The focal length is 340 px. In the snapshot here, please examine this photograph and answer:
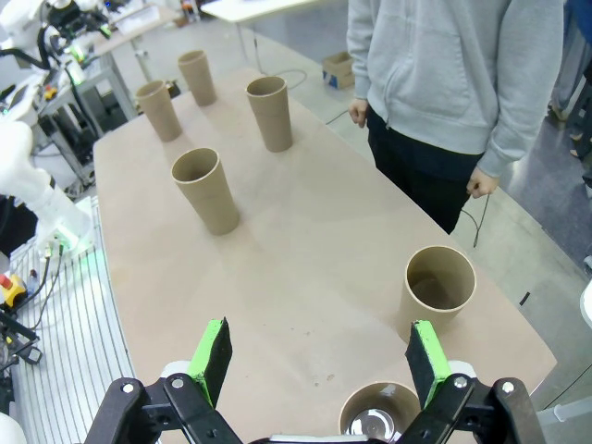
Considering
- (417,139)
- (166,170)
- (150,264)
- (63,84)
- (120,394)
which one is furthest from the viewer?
(63,84)

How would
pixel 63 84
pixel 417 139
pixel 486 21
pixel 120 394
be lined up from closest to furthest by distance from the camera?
pixel 120 394, pixel 486 21, pixel 417 139, pixel 63 84

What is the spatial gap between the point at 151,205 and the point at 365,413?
627mm

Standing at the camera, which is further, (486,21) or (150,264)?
(150,264)

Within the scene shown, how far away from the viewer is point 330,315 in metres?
0.517

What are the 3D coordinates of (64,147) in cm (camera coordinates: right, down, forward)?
(-174.8, -67.4, 203.6)

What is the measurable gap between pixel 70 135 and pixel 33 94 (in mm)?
486

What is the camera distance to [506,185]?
169.6cm

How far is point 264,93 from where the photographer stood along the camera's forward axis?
69.6 cm

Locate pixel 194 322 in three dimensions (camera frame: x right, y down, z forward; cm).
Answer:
(-17.4, 14.8, 54.4)

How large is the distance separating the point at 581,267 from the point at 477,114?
56.93 inches

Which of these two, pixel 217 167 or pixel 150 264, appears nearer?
pixel 217 167

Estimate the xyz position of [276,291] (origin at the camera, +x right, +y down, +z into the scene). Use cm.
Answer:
(-3.3, 9.3, 55.6)

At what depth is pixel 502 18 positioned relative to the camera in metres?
0.404

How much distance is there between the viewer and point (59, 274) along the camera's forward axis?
0.835m

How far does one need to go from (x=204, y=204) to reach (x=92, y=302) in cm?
49.6

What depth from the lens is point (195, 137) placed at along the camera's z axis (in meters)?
0.852

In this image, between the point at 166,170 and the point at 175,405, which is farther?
the point at 166,170

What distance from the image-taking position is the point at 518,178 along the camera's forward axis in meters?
1.707

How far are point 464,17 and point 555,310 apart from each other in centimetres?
144.0

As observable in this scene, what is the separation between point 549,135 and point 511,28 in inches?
85.56

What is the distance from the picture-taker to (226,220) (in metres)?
0.614

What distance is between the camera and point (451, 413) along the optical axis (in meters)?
0.074
